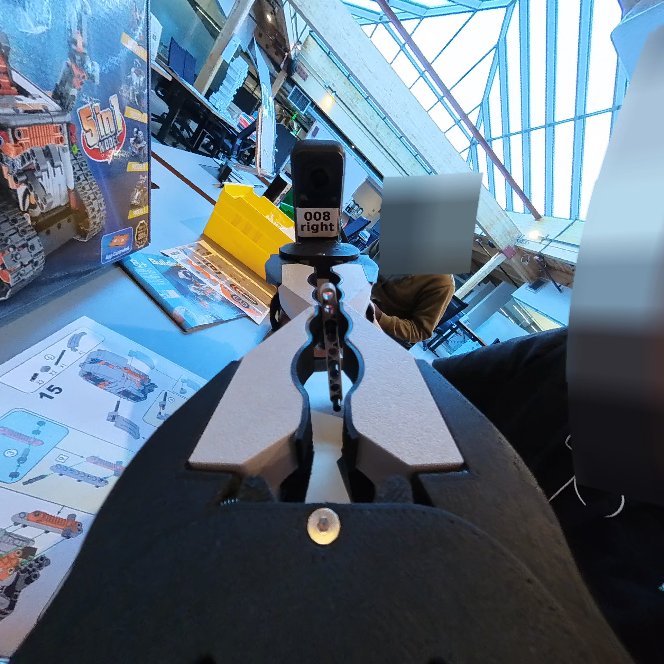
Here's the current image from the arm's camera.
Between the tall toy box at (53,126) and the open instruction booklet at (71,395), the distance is 17 centimeters.
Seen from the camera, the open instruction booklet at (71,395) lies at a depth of 18 centimeters.
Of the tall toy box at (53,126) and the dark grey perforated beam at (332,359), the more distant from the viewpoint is the tall toy box.
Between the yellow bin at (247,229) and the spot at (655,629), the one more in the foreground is the spot at (655,629).
